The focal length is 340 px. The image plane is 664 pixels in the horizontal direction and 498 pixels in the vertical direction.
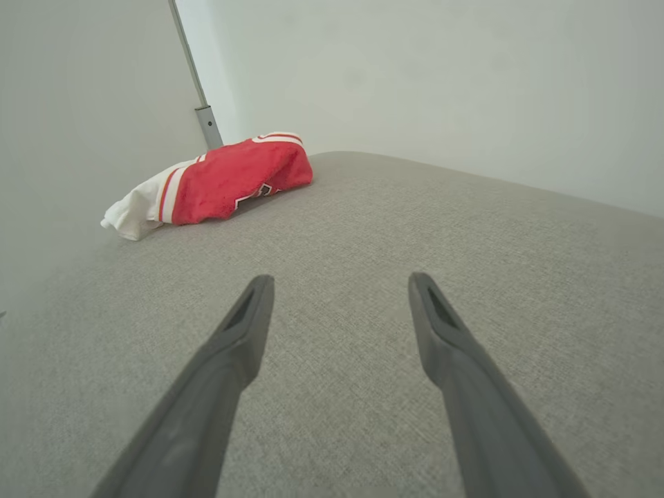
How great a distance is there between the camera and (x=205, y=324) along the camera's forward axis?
23.1cm

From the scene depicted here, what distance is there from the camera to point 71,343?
0.259 m

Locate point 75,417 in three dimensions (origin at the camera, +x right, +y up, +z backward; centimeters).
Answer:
(-15.5, -10.2, -20.1)

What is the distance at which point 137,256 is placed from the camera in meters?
0.341

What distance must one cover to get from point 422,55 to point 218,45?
70.8 centimetres

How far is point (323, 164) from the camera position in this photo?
0.475 metres

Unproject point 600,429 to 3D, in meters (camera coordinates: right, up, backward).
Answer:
(0.108, -0.072, -0.121)

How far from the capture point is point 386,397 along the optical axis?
15.4 centimetres

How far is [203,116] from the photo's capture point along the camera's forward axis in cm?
96.8

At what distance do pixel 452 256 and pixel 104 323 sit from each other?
0.269m

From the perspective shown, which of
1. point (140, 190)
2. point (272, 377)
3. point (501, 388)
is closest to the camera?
point (501, 388)

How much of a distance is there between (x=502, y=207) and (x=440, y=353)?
0.821ft

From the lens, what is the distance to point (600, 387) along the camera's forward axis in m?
0.135

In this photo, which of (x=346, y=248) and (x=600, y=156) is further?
(x=600, y=156)

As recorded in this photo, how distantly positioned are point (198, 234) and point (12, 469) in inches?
8.81

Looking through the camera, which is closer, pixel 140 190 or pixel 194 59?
pixel 140 190

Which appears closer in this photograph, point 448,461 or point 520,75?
point 448,461

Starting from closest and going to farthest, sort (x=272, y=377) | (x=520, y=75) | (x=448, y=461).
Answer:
1. (x=448, y=461)
2. (x=272, y=377)
3. (x=520, y=75)

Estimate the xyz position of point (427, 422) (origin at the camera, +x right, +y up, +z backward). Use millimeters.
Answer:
(42, -76, -140)

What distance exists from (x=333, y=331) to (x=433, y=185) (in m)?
0.224

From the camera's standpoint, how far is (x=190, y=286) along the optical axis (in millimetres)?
275

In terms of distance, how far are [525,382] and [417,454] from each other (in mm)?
60

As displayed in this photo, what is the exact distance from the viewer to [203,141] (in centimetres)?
100.1
